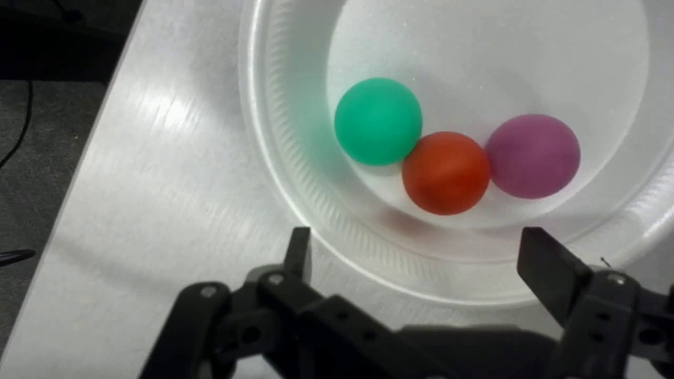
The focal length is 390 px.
(1) Scanning the image right to left, which of the pink ball at (532, 157) or the teal ball at (378, 121) would the arm reach last?
Solution: the teal ball
(2) If the pink ball at (532, 157) slid steadily leftward across the picture while the teal ball at (378, 121) stayed put, would their side-to-side gap shrink at first?
Solution: yes
